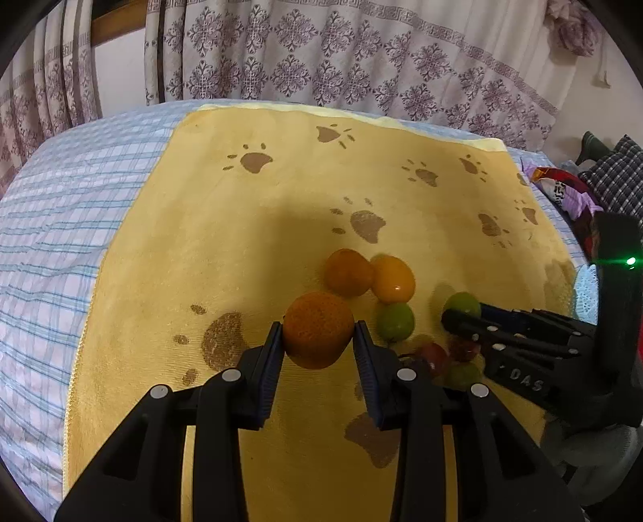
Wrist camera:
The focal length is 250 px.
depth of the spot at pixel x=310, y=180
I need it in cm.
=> I'd say 26.8 centimetres.
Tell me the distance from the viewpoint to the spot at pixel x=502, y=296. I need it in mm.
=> Roughly 216 millimetres.
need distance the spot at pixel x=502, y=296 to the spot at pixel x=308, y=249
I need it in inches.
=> 8.5 inches
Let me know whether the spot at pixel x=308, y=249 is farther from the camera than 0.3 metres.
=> No
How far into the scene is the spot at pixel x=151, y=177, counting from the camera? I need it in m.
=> The spot at pixel x=151, y=177 sits about 0.239 metres away.
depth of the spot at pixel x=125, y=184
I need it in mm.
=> Looks like 233 millimetres.
